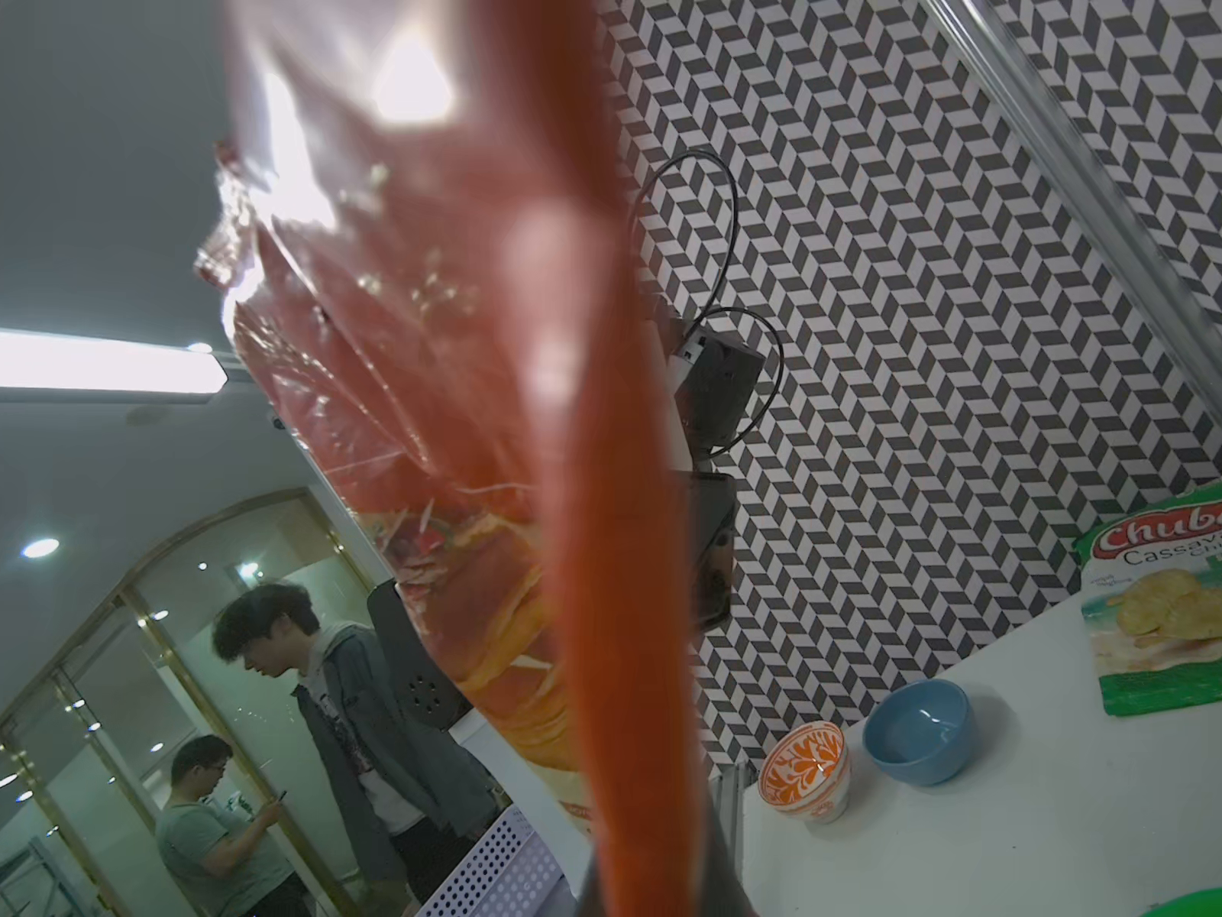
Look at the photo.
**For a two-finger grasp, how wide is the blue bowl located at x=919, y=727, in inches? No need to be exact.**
I'd say 5 in.

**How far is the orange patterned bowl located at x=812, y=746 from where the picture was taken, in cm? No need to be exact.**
That's 60 cm.

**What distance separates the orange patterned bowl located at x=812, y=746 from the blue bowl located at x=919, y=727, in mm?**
Estimated: 115 mm.

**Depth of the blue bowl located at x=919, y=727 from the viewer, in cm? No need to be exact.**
About 55 cm from the camera.

